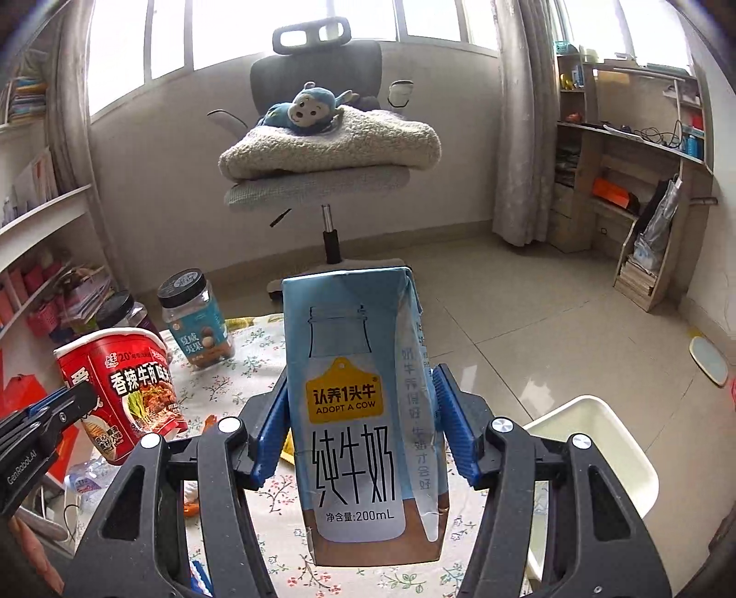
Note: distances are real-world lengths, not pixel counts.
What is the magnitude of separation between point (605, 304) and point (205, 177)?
1.82 m

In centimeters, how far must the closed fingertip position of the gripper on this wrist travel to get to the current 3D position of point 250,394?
34.0

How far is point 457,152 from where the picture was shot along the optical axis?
4.106ft

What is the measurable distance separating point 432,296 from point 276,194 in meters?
0.68

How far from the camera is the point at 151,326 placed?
420mm

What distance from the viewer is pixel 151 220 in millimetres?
1026

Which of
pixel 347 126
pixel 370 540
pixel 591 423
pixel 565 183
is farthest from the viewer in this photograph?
pixel 565 183

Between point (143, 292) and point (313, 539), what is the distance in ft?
5.29

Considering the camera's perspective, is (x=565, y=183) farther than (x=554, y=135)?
Yes

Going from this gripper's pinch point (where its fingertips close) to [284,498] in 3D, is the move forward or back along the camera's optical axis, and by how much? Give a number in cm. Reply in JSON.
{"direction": "forward", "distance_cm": 13.1}

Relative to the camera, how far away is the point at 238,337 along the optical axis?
514mm

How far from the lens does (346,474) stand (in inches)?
3.43

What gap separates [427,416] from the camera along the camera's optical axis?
0.301 ft

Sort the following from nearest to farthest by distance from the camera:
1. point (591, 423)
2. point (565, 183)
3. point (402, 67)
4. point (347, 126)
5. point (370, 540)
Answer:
point (370, 540)
point (591, 423)
point (347, 126)
point (402, 67)
point (565, 183)

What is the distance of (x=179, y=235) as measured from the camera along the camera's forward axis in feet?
3.67

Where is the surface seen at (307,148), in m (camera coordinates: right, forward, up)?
(-0.135, 0.564, 0.343)

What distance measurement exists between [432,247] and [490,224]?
0.41 metres

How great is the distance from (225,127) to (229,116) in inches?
2.74

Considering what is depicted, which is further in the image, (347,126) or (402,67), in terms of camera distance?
(402,67)

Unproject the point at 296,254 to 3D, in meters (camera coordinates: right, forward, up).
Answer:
(-0.344, 1.333, 0.225)

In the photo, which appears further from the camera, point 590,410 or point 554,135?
point 554,135

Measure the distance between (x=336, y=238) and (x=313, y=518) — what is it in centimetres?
91.1

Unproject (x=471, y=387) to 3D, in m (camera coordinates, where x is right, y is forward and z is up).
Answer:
(0.271, 0.687, -0.226)

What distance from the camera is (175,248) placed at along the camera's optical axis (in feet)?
3.74

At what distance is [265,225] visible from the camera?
4.040ft

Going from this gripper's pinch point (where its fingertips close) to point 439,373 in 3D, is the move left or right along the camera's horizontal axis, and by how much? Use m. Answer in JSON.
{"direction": "right", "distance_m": 0.026}

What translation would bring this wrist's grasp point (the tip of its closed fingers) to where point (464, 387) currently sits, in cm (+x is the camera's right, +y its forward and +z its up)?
(25.0, 56.0, -19.0)
